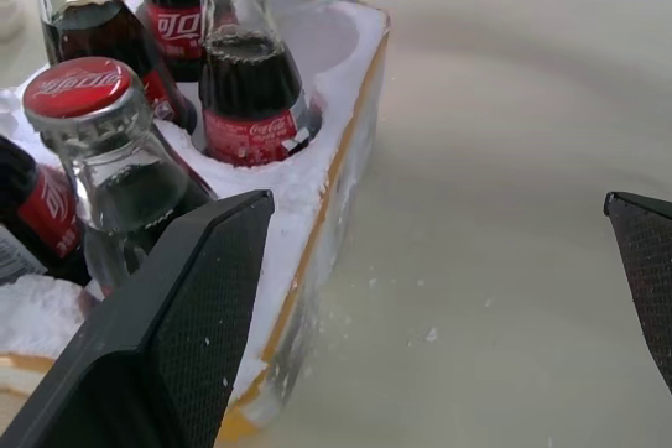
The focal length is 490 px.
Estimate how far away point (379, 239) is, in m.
0.312
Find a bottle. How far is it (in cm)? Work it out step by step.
Position in the image: (87, 20)
Endpoints: (47, 55), (127, 6)
Apparent span = √((127 − 47)² + (55 − 6)²) = 94 px
Actual span ≈ 4.2 cm
Distance from the camera = focal length × actual span / apparent span = 490 × 4.2 / 94 = 21.9 cm
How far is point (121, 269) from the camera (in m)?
0.155
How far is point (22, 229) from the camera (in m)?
0.184
